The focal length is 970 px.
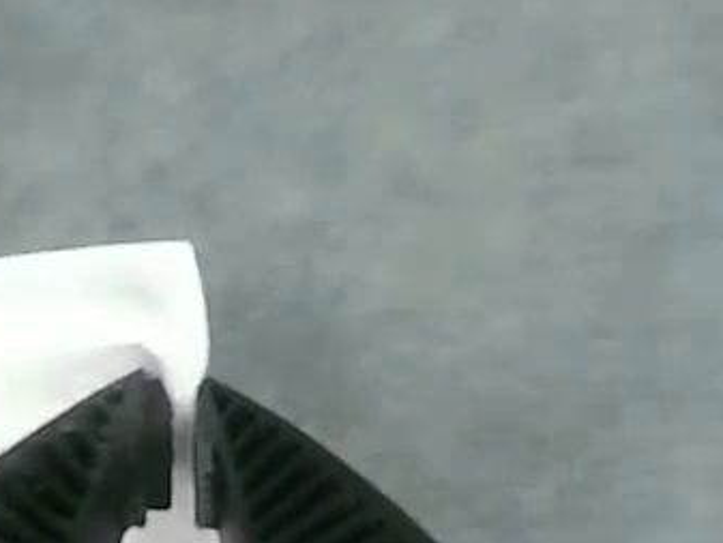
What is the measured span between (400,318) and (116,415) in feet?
0.421

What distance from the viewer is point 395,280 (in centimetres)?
24.1

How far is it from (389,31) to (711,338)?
0.418ft

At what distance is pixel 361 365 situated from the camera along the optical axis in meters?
0.242

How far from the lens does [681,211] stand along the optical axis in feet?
0.888

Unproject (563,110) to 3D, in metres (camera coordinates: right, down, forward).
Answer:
(0.049, -0.040, 0.251)

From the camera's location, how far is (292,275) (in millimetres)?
230

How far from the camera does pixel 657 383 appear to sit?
280mm

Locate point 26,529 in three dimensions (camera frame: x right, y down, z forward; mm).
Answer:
(-35, 27, 98)

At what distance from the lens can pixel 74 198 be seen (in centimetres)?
20.6

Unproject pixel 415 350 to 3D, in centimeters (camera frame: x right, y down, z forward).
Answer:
(1.3, 2.0, 24.8)

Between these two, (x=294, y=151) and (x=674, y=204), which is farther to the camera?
(x=674, y=204)

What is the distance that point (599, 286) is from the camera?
0.266 metres

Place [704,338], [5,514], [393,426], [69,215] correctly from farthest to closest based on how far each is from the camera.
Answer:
[704,338] > [393,426] > [69,215] > [5,514]

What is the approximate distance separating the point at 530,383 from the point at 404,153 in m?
0.072

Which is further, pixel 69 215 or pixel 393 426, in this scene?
pixel 393 426

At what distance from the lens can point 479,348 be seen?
0.255 metres

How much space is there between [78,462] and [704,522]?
0.758ft

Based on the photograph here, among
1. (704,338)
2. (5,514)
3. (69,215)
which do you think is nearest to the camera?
(5,514)

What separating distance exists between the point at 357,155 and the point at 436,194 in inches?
0.92

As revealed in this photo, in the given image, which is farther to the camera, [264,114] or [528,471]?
[528,471]

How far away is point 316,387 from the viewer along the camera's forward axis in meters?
0.239

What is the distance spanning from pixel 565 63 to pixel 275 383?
0.106 metres
